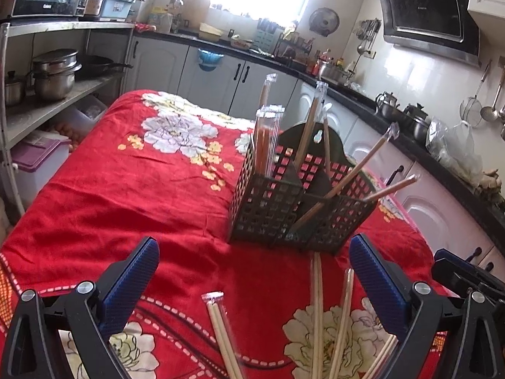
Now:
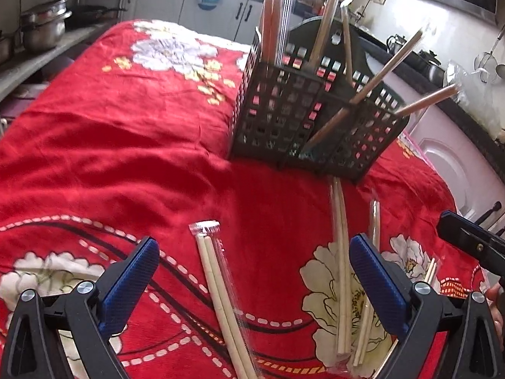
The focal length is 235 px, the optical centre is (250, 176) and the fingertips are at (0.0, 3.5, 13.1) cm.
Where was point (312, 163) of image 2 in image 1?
[296, 243]
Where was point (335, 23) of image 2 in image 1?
[317, 125]
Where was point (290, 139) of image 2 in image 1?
[278, 226]
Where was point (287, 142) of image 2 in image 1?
[275, 229]
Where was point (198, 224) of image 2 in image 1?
[208, 294]
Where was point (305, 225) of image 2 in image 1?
[289, 293]
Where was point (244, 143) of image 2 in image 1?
[241, 230]
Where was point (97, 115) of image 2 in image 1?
[121, 200]
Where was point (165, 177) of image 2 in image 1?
[181, 258]
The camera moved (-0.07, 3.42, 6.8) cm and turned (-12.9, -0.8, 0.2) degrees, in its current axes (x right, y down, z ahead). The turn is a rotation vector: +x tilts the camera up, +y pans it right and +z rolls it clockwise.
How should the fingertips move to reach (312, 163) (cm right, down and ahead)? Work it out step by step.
Match in image 1: (296, 243)
Lens distortion: too large to triangulate
Depth by eye ≈ 25.7 cm
Right of the camera = (x − centre x) × depth ÷ focal length = (312 − 250) × 25.7 ÷ 235 = 6.8 cm
Down from the camera = (y − centre y) × depth ÷ focal length = (163 − 176) × 25.7 ÷ 235 = -1.4 cm
Offset = (right, down, depth) − fingertips = (6.8, -1.4, 25.7) − (0.0, 3.5, 13.1) = (6.8, -4.9, 12.6) cm
Between the fingers? no
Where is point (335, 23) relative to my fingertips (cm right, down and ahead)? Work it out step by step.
Match in image 1: (317, 125)
Lens distortion: too large to triangulate
Depth by eye ≈ 20.2 cm
Right of the camera ≈ 9.2 cm
Down from the camera ≈ -16.4 cm
Offset = (right, down, depth) − fingertips = (9.2, -16.4, 20.2) − (0.0, 3.5, 13.1) = (9.2, -19.9, 7.1) cm
Between the fingers? no
